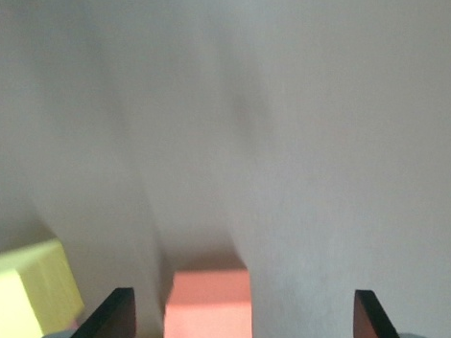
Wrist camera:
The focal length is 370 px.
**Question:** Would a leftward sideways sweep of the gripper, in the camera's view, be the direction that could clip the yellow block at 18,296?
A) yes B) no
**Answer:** A)

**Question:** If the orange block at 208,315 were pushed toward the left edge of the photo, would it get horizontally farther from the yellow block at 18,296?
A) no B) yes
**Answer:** A)

